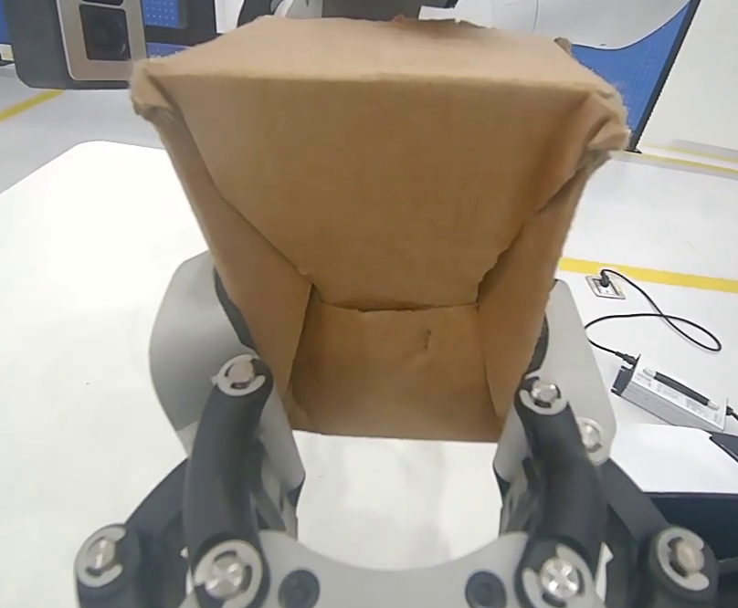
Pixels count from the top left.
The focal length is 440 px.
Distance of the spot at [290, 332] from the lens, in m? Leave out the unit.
0.100
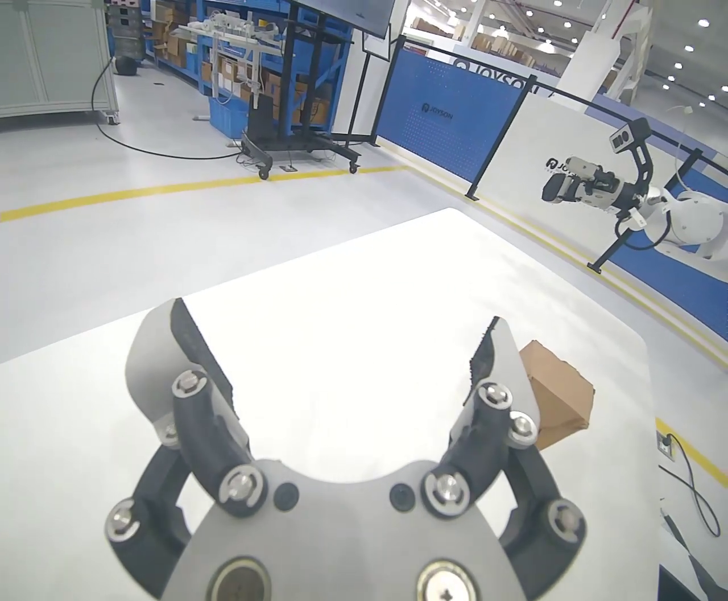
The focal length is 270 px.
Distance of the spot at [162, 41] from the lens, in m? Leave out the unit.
3.603
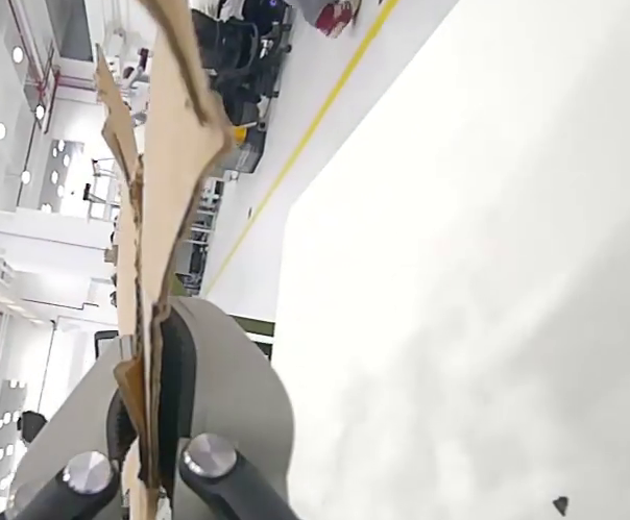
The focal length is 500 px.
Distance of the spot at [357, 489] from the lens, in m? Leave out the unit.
0.403
